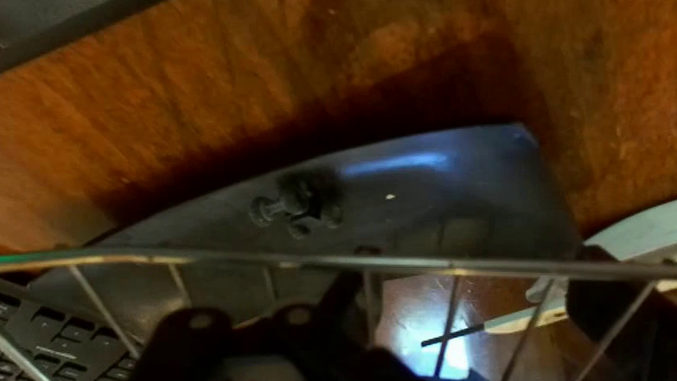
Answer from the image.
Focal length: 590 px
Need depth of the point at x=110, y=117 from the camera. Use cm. approx. 25.7 cm
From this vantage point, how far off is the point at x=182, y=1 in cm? approx. 20.9 cm
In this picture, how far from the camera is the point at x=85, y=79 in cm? approx. 24.1 cm
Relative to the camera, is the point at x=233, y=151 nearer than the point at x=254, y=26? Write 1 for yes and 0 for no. 0
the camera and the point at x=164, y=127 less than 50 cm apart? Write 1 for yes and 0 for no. 1
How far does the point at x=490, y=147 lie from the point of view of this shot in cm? approx. 21.7 cm
